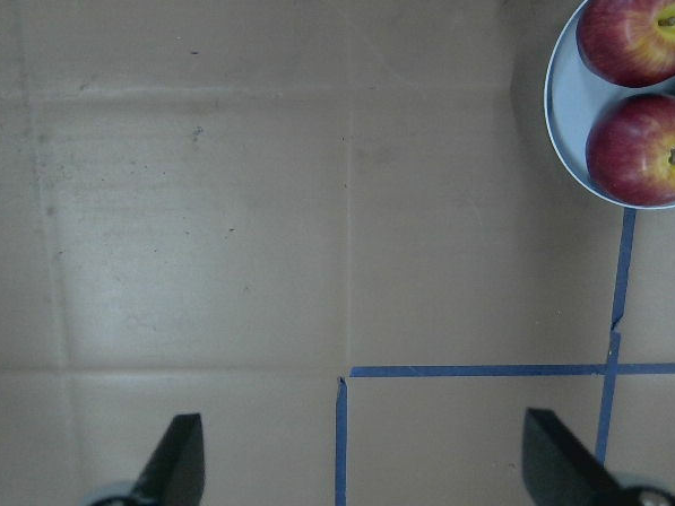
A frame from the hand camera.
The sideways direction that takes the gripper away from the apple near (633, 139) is left.
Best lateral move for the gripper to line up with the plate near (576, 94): right.
